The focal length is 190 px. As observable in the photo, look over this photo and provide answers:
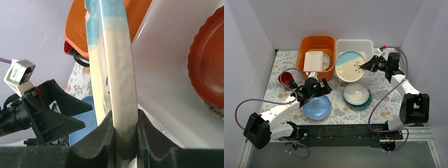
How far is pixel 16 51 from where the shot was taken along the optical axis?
0.789m

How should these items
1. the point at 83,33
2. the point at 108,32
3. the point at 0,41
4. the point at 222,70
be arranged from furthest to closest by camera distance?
the point at 0,41
the point at 83,33
the point at 222,70
the point at 108,32

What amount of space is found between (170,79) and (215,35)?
10.6 cm

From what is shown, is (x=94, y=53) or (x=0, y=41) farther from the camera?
(x=0, y=41)

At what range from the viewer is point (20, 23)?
75.6 cm

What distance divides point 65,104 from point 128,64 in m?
0.386

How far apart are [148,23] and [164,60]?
7.2cm

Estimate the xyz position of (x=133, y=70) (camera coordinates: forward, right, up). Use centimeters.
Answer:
(10.3, 1.2, 0.7)

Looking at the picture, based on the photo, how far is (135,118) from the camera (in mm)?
105

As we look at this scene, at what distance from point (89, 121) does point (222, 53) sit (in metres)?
0.401

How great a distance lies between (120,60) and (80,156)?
6.6 centimetres

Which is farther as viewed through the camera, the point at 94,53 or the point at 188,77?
the point at 188,77

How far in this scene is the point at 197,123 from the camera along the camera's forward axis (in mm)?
233

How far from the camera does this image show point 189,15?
0.317 metres

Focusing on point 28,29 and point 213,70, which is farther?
point 28,29

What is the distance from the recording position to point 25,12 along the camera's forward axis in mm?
750

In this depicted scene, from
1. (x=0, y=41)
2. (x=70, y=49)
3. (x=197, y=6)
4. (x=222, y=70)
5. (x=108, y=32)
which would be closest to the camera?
(x=108, y=32)

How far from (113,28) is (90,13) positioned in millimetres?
140

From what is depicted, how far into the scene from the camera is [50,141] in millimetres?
367

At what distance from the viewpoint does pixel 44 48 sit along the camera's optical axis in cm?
82.5

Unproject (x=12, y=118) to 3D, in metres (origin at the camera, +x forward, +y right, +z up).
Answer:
(0.394, -0.199, -0.068)

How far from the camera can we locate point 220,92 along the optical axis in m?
0.263

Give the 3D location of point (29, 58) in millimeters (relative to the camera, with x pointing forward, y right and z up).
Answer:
(817, -339, 104)
